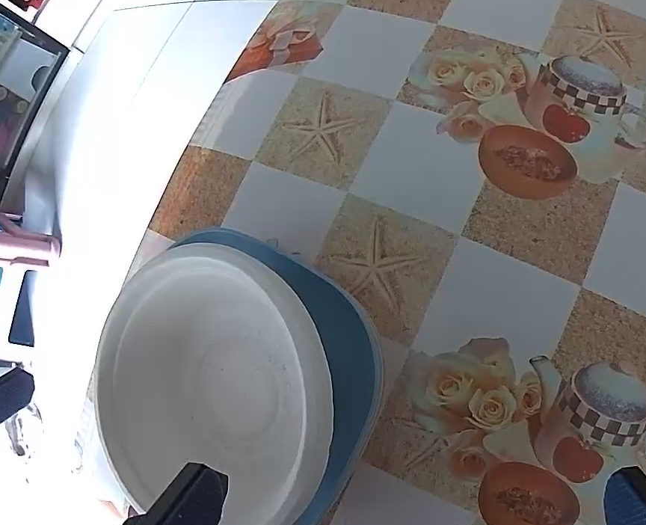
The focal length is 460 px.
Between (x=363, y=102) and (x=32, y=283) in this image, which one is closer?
(x=363, y=102)

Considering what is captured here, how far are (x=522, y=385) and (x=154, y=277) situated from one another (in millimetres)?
187

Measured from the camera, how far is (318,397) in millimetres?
167

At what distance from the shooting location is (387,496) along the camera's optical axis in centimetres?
22.0

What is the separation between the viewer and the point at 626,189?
210 millimetres

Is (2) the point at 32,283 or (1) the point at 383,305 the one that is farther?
(2) the point at 32,283

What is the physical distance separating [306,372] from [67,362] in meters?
1.157

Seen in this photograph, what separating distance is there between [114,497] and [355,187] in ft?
0.910

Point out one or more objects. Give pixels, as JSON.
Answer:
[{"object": "blue plate", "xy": [357, 378]}]

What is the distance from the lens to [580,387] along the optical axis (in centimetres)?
19.7

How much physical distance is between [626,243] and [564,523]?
15.1 centimetres

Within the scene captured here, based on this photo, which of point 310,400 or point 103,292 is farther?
point 103,292

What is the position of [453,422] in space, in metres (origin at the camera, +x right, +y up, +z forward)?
(0.065, -0.080, 0.217)

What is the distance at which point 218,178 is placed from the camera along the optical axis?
1.007 feet

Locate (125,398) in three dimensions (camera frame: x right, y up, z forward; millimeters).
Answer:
(-104, -65, 217)

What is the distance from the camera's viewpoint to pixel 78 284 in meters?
1.125

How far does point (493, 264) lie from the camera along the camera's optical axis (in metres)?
0.229

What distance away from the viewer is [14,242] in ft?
3.565
